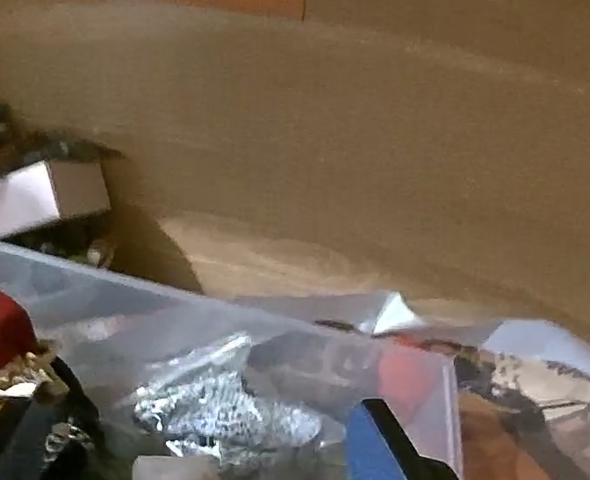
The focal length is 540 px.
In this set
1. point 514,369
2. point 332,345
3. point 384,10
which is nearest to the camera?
point 332,345

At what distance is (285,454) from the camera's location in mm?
224

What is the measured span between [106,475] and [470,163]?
25.0 cm

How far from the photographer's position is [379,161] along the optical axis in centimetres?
31.3

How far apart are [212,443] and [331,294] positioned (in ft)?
0.51

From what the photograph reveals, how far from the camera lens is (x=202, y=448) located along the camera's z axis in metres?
0.22

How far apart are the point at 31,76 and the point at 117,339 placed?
0.19 meters

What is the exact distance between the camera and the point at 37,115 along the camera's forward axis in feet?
1.10

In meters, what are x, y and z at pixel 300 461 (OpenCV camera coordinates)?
(0.005, 0.096, 0.224)

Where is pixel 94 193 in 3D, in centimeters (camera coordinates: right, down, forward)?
(-12.7, -3.1, 32.9)

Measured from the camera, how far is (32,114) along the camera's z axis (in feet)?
1.10

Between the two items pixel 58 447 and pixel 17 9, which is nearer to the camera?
pixel 58 447

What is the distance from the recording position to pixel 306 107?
0.31 metres

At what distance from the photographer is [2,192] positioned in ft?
0.92

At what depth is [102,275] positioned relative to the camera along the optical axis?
0.24 meters

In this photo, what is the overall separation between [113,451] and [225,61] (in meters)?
0.22

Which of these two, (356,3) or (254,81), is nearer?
(356,3)

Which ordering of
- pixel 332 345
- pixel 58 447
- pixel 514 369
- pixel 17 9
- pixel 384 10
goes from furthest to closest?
1. pixel 514 369
2. pixel 17 9
3. pixel 384 10
4. pixel 332 345
5. pixel 58 447

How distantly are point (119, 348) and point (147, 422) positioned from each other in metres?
0.05

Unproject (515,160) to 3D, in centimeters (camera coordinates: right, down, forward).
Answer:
(13.0, -4.7, 29.6)

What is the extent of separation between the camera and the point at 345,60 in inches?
11.39

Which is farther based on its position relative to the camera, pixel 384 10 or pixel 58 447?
pixel 384 10

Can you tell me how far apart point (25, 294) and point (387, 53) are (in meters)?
0.23
